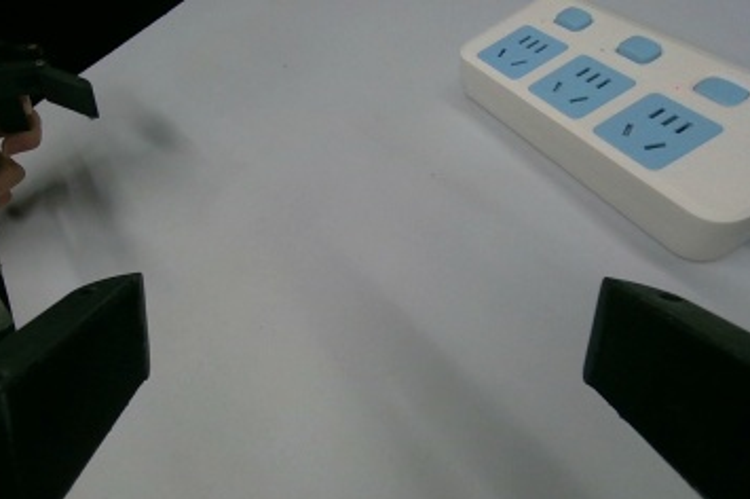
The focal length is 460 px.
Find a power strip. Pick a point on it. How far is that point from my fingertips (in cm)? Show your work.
Where the fingertips would meet: pixel (354, 280), depth ≈ 11.2 cm
Power strip: pixel (630, 106), depth ≈ 20.1 cm
Forward = object depth - fingertip depth = 20.1 - 11.2 = 8.9 cm
Right of the fingertips ≈ 12.9 cm
Down from the fingertips ≈ -7.1 cm
Distance = √(forward² + right² + down²) = √(8.9² + 12.9² + (-7.1)²) = 17.2 cm
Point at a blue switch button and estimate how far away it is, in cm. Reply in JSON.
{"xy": [719, 89], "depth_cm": 19.1}
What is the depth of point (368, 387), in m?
0.204
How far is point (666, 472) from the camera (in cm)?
15.2
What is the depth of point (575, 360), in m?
0.180
